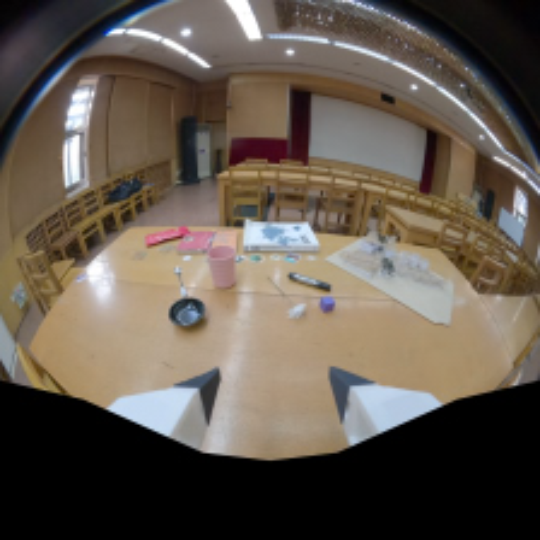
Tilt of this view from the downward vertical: 55 deg
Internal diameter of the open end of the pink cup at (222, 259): 68 mm
